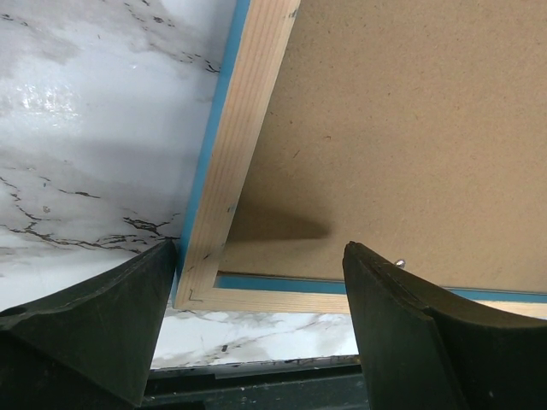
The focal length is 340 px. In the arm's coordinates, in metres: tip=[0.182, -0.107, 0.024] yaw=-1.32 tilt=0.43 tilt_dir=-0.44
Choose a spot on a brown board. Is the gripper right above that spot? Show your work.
Brown board: at (402, 145)
Spot straight below the gripper: (256, 238)
Offset right in the picture ~ 0.071 m
Offset up in the picture ~ 0.038 m
Picture right, in the arm's axes = (cos(yaw), sin(yaw)) = (cos(-1.32), sin(-1.32)) = (0.248, -0.969)
Picture up, in the arm's axes = (-sin(yaw), cos(yaw)) = (0.969, 0.248)
Move = offset right * picture right + offset up * picture up = 0.071 * (0.248, -0.969) + 0.038 * (0.969, 0.248) = (0.054, -0.059) m
Goal = tip + move = (0.182, -0.107) + (0.054, -0.059) = (0.236, -0.166) m
Length of the move = sqrt(0.054**2 + (-0.059)**2) = 0.080 m
Lined up (within 0.02 m)? 0.080 >= 0.02, so no
